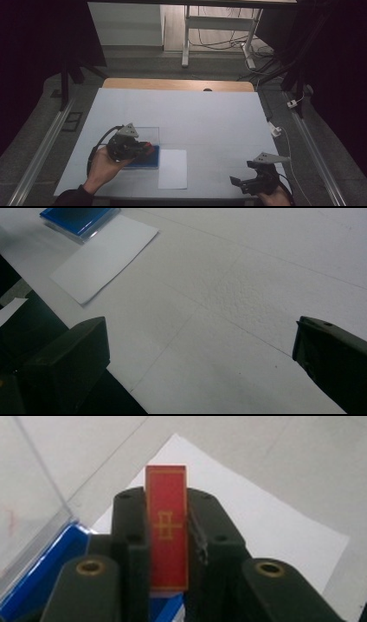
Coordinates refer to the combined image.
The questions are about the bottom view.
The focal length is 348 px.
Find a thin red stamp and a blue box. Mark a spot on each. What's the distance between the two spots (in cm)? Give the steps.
Thin red stamp: pixel (166, 528), depth ≈ 10.4 cm
Blue box: pixel (45, 569), depth ≈ 19.6 cm
Difference across the image ≈ 6.3 cm
Depth difference = 19.6 - 10.4 = 9.2 cm
Total distance = √(difference across the image² + depth difference²) = √(6.3² + 9.2²) = 11.2 cm
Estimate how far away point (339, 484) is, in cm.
26.3
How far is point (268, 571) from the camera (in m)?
0.083
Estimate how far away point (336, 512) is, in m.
0.252
